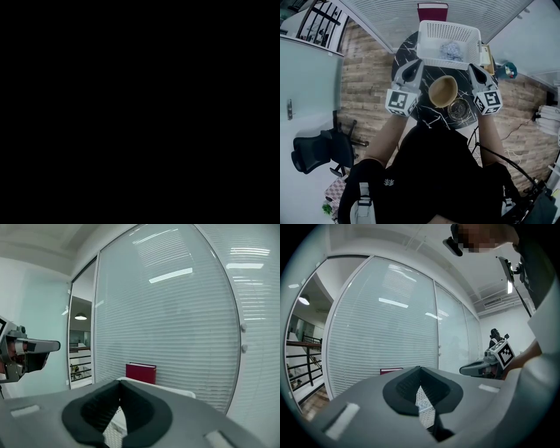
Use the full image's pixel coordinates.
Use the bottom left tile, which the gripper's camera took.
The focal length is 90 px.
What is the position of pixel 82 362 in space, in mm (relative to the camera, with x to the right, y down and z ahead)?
(-1481, 715, 2017)

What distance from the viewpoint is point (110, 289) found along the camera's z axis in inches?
30.95

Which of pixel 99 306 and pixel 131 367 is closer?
pixel 131 367

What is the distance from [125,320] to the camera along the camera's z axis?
27.15 inches

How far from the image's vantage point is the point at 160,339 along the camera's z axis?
564 millimetres

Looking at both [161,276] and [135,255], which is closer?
[161,276]

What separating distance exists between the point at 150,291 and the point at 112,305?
0.361 m

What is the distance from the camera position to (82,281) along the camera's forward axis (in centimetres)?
174.8

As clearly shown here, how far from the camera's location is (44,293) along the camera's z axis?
3.030 ft

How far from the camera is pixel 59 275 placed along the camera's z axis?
3.746ft

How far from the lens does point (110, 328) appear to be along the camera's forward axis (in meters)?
0.762

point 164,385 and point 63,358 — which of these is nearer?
point 164,385

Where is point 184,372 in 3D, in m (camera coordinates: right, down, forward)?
(0.257, 0.199, 0.487)

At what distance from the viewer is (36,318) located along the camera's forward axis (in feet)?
2.798

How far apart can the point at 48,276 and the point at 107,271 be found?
4.523 feet

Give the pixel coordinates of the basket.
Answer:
(116,431)

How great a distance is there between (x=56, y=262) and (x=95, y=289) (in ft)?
5.087

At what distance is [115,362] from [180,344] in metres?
0.512
